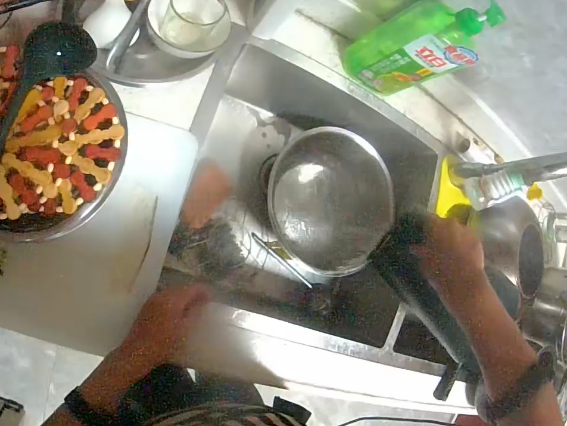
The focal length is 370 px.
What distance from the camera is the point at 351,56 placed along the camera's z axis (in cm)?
54.4

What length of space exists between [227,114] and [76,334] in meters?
0.470

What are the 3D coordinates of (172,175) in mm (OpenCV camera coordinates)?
(-143, -51, 461)

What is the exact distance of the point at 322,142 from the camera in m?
0.704

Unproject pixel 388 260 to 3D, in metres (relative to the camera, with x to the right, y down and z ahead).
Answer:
(0.154, 0.065, 0.516)

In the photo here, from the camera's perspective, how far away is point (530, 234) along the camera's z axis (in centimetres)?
62.4

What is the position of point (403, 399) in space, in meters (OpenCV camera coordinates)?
(0.246, 0.341, 0.609)

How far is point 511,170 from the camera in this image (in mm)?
373

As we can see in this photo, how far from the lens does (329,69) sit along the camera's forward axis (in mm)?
562

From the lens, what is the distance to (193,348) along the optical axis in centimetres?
43.0

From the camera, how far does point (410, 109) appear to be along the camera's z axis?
0.618 meters

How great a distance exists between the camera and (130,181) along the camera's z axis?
1.473 feet

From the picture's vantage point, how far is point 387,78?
52.9cm
